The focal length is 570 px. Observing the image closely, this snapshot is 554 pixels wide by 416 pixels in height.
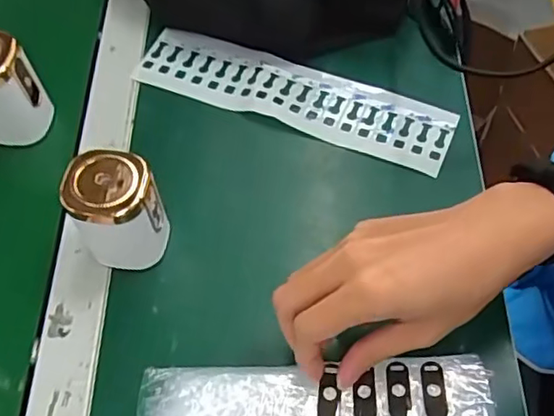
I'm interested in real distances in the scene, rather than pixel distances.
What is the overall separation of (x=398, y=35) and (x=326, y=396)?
37.4cm

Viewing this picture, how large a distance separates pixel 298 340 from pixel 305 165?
19.7cm

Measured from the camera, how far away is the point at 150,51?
0.584 m

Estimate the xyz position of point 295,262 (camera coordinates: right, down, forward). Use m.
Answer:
(0.015, 0.044, 0.444)

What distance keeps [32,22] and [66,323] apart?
3.181 feet

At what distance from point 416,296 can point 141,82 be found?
0.360 m

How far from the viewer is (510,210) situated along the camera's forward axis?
320 mm

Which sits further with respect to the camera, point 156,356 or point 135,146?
point 135,146

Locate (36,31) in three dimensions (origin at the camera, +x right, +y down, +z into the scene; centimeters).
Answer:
(-46.2, -33.2, 124.0)

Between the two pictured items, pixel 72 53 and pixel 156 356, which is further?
pixel 72 53

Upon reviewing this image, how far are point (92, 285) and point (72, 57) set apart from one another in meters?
0.944

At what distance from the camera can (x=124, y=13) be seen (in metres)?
0.613

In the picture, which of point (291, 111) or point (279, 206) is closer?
point (279, 206)

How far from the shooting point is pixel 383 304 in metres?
0.296

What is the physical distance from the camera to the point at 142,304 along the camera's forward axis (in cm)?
42.6

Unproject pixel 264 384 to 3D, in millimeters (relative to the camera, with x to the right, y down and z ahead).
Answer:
(-8, 112, 350)

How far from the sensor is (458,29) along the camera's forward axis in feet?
1.867

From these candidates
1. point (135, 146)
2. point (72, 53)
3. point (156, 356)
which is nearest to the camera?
point (156, 356)

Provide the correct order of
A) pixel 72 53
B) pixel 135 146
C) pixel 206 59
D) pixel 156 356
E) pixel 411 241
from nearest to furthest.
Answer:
pixel 411 241 < pixel 156 356 < pixel 135 146 < pixel 206 59 < pixel 72 53

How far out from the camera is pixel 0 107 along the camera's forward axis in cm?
49.3

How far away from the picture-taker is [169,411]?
1.134 ft

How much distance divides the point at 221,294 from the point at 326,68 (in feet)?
0.797

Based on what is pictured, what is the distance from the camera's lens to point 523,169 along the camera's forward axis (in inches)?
13.77
